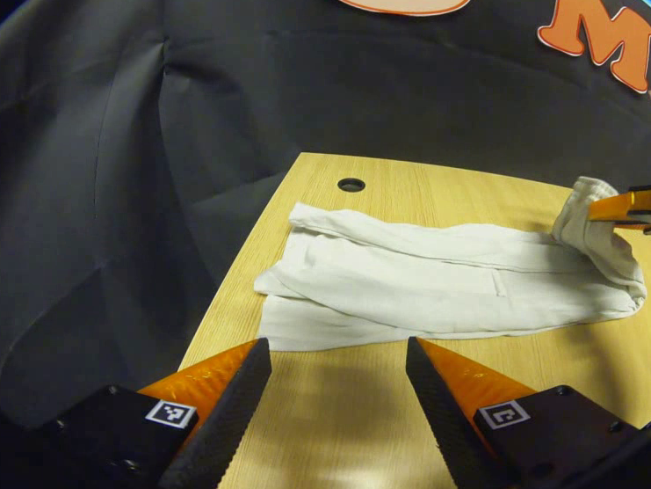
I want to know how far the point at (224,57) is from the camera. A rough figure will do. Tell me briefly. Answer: It's about 392 mm away.
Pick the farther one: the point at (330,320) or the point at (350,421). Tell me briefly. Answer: The point at (330,320) is farther.
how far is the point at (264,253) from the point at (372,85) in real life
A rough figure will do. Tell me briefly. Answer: ~402 mm
